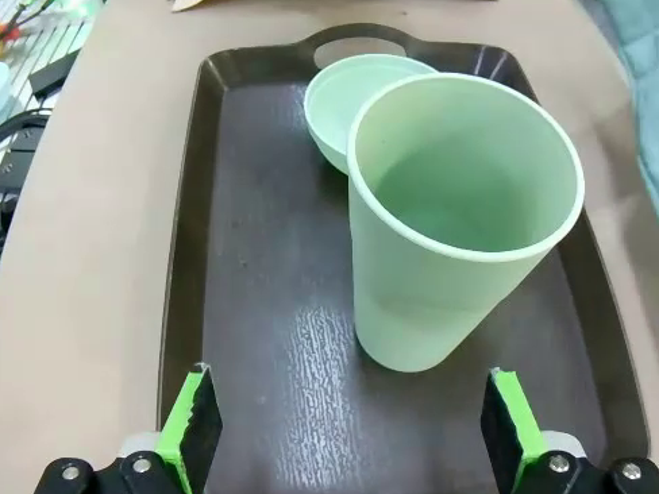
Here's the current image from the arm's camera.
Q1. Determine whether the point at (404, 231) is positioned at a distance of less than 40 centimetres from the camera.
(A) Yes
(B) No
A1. A

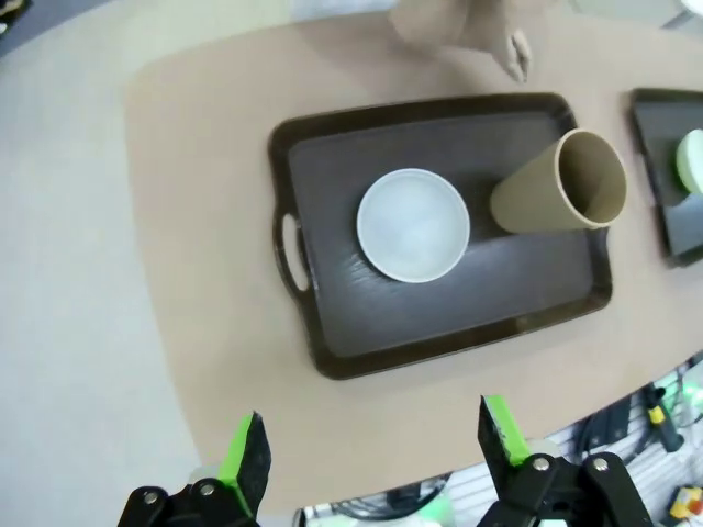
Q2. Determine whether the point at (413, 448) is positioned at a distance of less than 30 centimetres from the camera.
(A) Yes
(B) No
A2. B

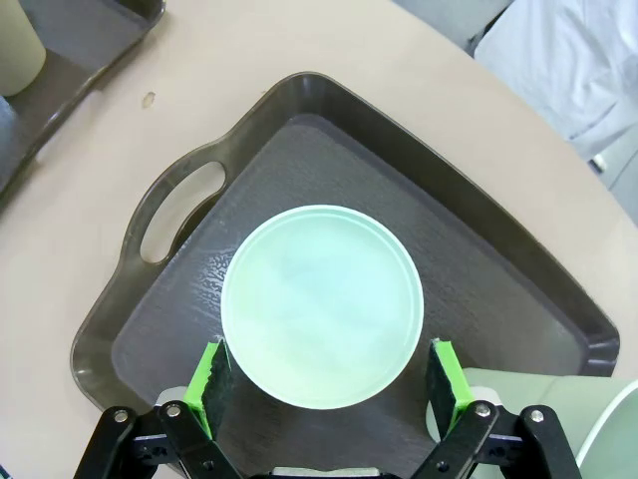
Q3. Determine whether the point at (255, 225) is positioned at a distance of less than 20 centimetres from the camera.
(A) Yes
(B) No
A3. B

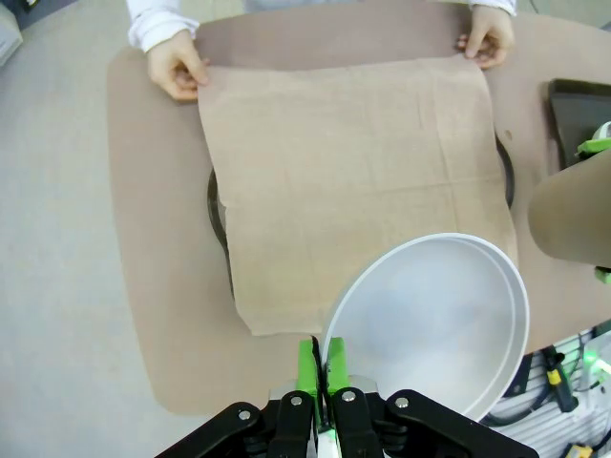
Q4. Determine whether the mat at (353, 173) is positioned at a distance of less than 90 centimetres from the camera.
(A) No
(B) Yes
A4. B

